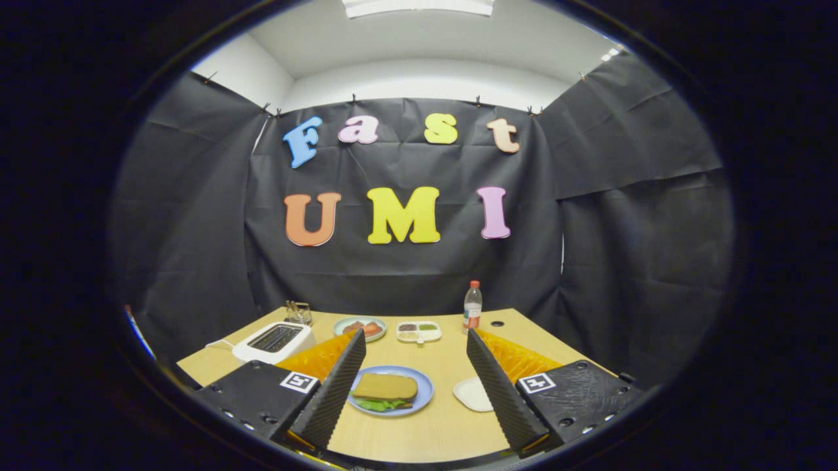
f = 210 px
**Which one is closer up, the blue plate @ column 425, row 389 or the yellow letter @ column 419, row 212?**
The blue plate

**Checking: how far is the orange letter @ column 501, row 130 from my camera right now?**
108.0 centimeters

